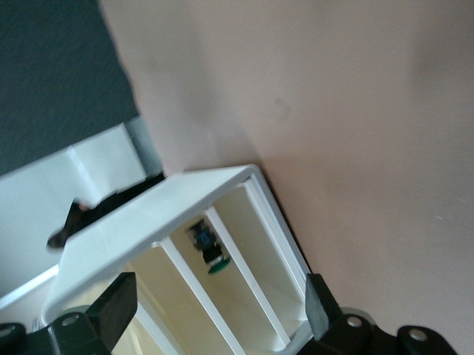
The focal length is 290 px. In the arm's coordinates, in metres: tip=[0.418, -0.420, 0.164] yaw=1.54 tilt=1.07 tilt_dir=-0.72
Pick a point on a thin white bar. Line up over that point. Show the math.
Thin white bar: at (211, 214)
Going straight down, the gripper lands at: (380, 154)
Error right in the picture ≈ -0.132 m
Error up in the picture ≈ -0.136 m
Picture right, in the arm's axes = (cos(yaw), sin(yaw)) = (cos(1.54), sin(1.54)) = (0.031, 1.000)
Picture up, in the arm's axes = (-sin(yaw), cos(yaw)) = (-1.000, 0.031)
Move = error right × picture right + error up × picture up = -0.132 × (0.031, 1.000) + (-0.136) × (-1.000, 0.031) = (0.132, -0.136) m
Goal = tip + move = (0.418, -0.420) + (0.132, -0.136) = (0.550, -0.556) m
Length of the move = √(0.132² + (-0.136)²) = 0.190 m
Lined up before moving (within 0.02 m)? 0.190 ≥ 0.02, so no
